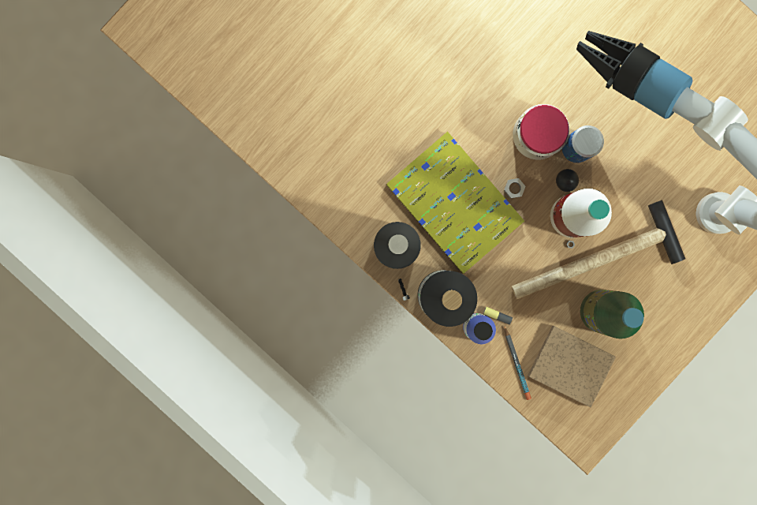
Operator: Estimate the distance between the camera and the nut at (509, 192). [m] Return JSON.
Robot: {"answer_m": 2.38}
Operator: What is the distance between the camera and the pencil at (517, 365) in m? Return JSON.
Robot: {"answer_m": 2.39}
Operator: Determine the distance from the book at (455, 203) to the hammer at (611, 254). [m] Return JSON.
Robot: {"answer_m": 0.28}
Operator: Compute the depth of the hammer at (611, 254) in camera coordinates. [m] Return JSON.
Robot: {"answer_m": 2.37}
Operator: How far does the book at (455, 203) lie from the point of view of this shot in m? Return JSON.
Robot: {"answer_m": 2.38}
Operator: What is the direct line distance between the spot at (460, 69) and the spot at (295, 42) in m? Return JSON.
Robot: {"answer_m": 0.29}
